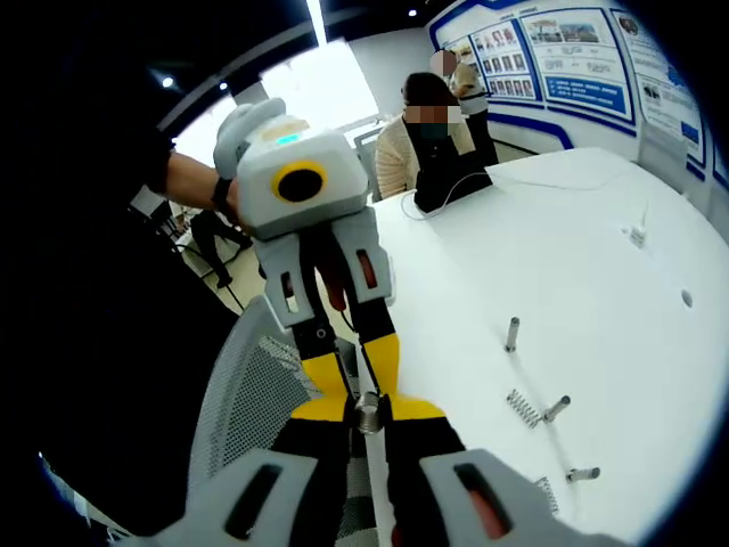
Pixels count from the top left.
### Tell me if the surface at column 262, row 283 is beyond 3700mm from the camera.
no

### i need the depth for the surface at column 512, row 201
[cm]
Somewhere near 47.3cm.

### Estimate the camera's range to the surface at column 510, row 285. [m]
Somewhere near 0.322m.

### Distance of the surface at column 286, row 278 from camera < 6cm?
no

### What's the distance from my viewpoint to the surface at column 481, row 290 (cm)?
Approximately 33.9cm.

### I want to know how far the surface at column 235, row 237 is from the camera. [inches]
Estimated at 114.5in.

